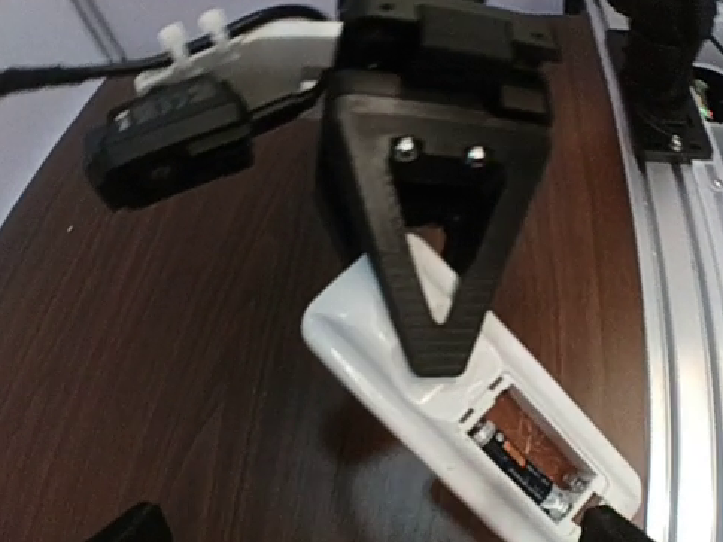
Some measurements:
Prompt: Camera distance of pixel column 614, row 228?
Response: Approximately 12.9 in.

Prompt: Depth difference? pixel column 187, row 27 vs. pixel column 528, row 490.
Response: Approximately 21.9 in.

Prompt: Say how far pixel column 109, row 152 is from pixel column 614, row 228.
Response: Approximately 12.6 in.

Prompt: Tell me the distance between pixel column 187, row 541 and pixel column 336, row 78.
Response: Approximately 11.1 in.

Prompt: Say the depth of pixel column 187, row 541.
Response: Approximately 10.7 in.

